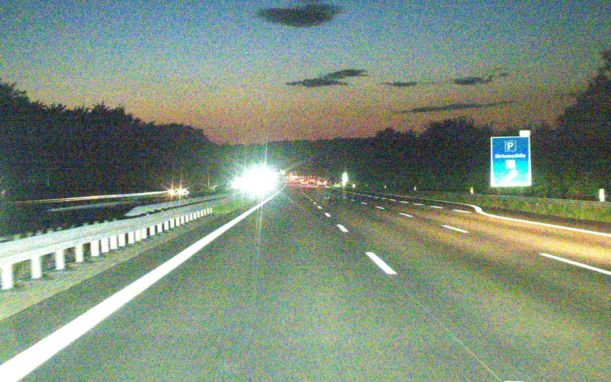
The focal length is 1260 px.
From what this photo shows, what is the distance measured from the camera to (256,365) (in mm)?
10494

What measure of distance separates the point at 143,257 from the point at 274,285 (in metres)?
6.82

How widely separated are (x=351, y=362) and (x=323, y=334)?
172 cm

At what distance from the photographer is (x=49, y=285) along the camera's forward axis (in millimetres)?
18425

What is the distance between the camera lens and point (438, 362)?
1070cm

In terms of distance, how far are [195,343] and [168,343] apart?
262mm

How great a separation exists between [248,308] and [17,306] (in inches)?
113

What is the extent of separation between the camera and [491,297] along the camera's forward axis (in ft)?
55.6

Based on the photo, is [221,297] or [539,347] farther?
[221,297]

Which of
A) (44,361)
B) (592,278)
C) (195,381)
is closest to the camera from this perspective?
(195,381)

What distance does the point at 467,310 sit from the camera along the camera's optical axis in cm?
1509

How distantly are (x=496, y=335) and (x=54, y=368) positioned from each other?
15.2ft

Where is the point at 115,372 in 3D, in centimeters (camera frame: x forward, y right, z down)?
(1011, -152, 145)

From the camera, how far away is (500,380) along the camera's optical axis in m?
9.74

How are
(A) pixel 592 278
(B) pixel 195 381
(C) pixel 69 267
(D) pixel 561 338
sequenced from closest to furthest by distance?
1. (B) pixel 195 381
2. (D) pixel 561 338
3. (A) pixel 592 278
4. (C) pixel 69 267

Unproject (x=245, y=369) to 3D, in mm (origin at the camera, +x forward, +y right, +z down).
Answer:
(10261, -489, 1446)

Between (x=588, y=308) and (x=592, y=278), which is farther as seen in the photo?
(x=592, y=278)

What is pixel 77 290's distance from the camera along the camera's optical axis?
17613 mm

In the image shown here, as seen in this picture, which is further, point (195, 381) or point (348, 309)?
point (348, 309)

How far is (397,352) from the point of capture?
1147 centimetres

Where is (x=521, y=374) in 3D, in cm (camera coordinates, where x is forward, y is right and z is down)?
(1008, 173, 146)

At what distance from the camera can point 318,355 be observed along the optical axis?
1119cm

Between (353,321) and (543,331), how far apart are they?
2129 millimetres
